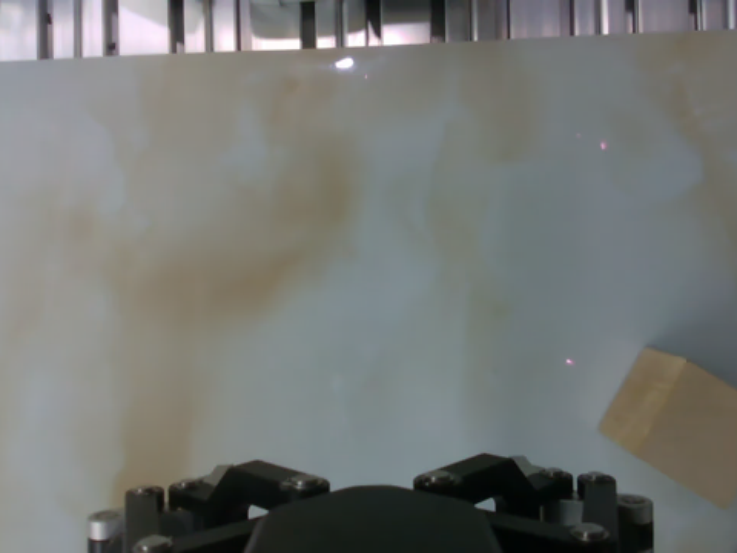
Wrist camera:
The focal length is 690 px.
How far is the point at (492, 307) from where the picture was taken? A rough figure will do. Answer: roughly 42 cm
Please compute the straight-line distance between the point at (350, 154) and the point at (424, 201). A rough figure will do. Answer: roughly 5 cm
If I drew a straight line from the point at (561, 446) to the point at (363, 132), how long would it be? A rough figure will do. Answer: roughly 23 cm
Judging from the image, how far is the point at (567, 146) from the point at (492, 307)? A rough figure will do. Answer: roughly 11 cm
What's the distance to the point at (567, 146) from the camera position? A rough figure will do. Answer: roughly 42 cm
What's the depth of the point at (350, 154) in this frame? A rough figure will do. Answer: roughly 42 cm
If I'm looking through this camera, how far away is the point at (710, 143)? A rough figure will do. Answer: roughly 42 cm
